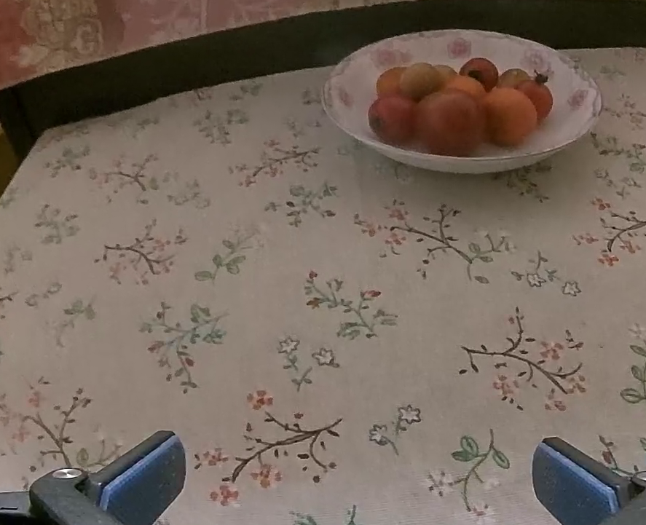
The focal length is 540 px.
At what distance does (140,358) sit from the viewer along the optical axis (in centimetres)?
25.3

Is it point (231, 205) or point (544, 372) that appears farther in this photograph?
point (231, 205)

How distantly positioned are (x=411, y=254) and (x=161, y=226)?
0.499 feet

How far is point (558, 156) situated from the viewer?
12.58 inches

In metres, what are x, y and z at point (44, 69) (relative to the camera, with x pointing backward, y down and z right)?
(-0.404, -0.170, -0.240)

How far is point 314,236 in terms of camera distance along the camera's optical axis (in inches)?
11.71

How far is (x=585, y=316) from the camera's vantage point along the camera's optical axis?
23.3cm

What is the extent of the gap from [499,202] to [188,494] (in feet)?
0.728

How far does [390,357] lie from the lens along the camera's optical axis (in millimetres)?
234

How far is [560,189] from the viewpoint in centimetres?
29.7

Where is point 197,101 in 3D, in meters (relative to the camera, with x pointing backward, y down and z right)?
(-0.435, -0.135, -0.105)

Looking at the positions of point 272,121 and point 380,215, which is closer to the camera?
point 380,215

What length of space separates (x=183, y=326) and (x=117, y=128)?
0.242 meters

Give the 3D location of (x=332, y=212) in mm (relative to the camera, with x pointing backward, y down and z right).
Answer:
(-309, -28, 5)

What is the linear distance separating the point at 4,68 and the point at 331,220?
335 mm

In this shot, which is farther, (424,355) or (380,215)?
(380,215)

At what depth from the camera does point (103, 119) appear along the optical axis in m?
0.445

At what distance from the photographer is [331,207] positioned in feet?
1.028

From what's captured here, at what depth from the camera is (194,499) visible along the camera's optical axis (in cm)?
19.7

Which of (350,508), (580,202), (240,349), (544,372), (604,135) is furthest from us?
(604,135)

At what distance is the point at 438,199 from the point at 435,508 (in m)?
0.179

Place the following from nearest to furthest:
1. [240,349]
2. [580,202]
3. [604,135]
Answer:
[240,349]
[580,202]
[604,135]

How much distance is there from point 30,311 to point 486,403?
25.3 cm
